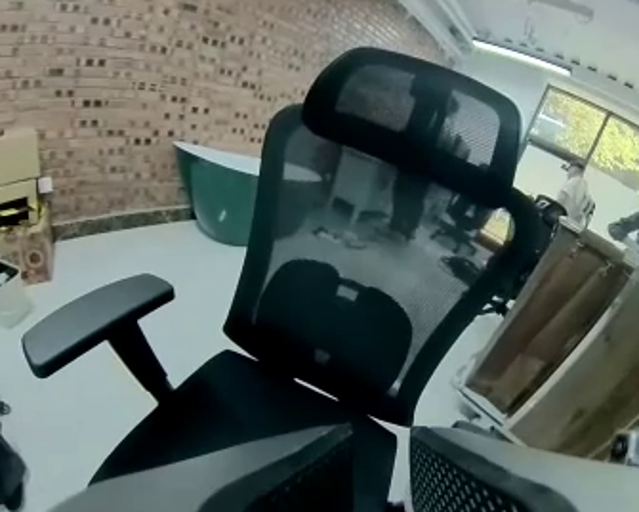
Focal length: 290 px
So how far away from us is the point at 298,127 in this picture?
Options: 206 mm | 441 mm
441 mm
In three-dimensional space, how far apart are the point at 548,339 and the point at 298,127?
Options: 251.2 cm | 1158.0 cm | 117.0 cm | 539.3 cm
117.0 cm
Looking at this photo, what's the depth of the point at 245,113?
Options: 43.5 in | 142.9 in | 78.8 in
78.8 in
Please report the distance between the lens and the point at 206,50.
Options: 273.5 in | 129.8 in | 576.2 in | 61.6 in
61.6 in
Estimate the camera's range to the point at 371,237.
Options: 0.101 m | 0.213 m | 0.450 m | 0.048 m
0.450 m
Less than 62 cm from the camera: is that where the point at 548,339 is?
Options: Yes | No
No
